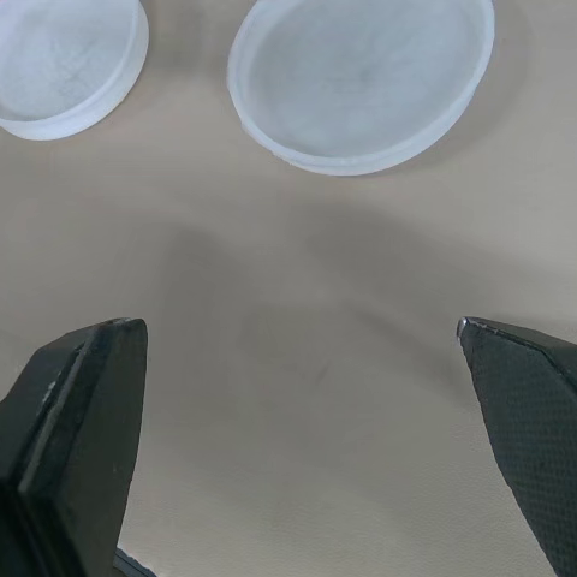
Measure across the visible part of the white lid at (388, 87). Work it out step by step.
Actual size ≈ 6.6 cm
Edges: (228, 87), (476, 87)
Apparent size = 476 - 228 = 248 px
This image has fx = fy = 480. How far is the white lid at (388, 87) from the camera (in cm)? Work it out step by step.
Distance = focal length × actual size / apparent size = 480 × 6.6 / 248 = 12.8 cm
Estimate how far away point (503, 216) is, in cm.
10.9
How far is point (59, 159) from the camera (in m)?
0.15
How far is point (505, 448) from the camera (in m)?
0.08
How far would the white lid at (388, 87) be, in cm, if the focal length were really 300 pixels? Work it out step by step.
Distance = focal length × actual size / apparent size = 300 × 6.6 / 248 = 8.0 cm
